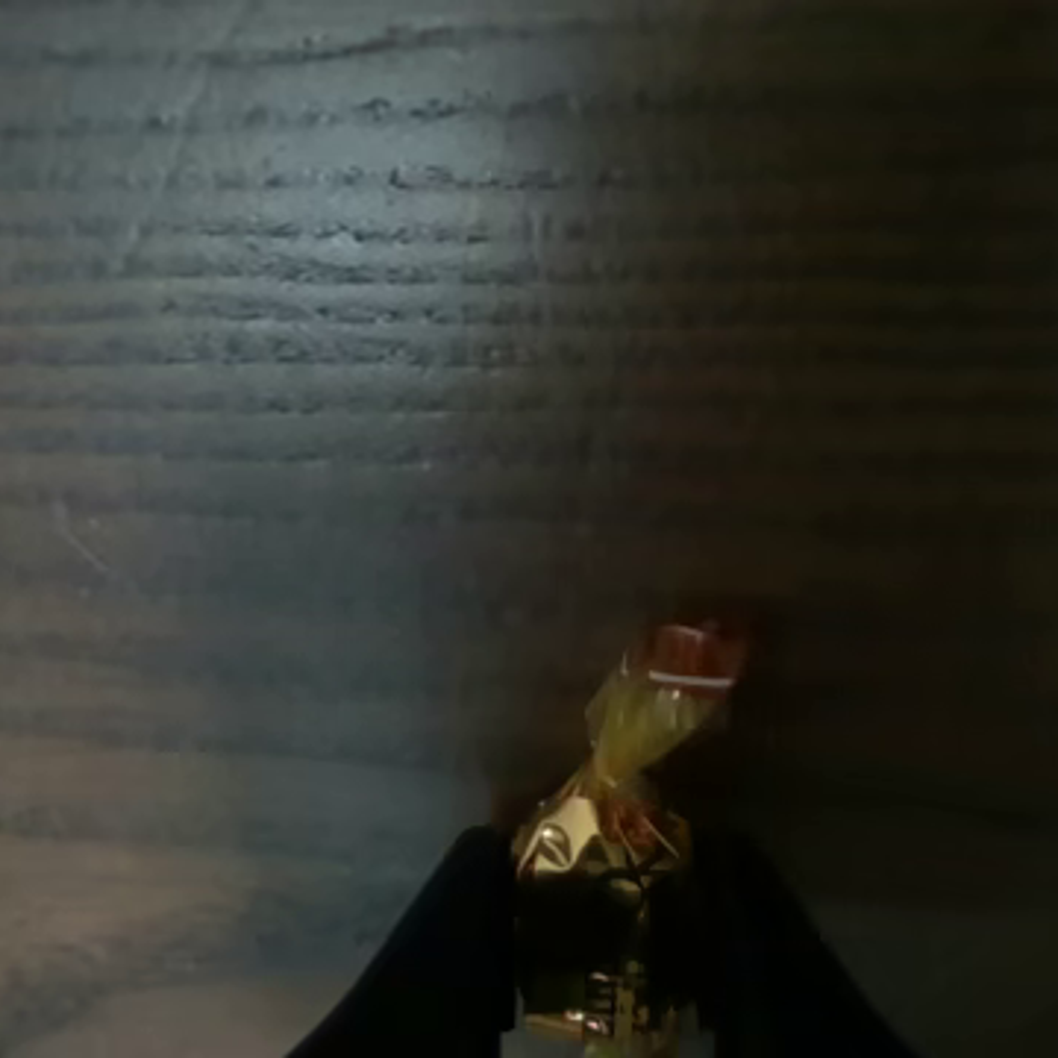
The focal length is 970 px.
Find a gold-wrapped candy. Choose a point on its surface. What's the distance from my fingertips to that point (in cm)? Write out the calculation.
Where the fingertips would meet: pixel (629, 834), depth ≈ 9.9 cm
Gold-wrapped candy: pixel (603, 847), depth ≈ 8.4 cm
Forward = object depth - fingertip depth = 8.4 - 9.9 = -1.5 cm
Right of the fingertips ≈ -0.2 cm
Down from the fingertips ≈ -0.3 cm
Total distance = √(forward² + right² + down²) = √((-1.5)² + (-0.2)² + (-0.3)²) = 1.5 cm
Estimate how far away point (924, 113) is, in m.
0.08
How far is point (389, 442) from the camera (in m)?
0.09
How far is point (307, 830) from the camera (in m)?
0.10
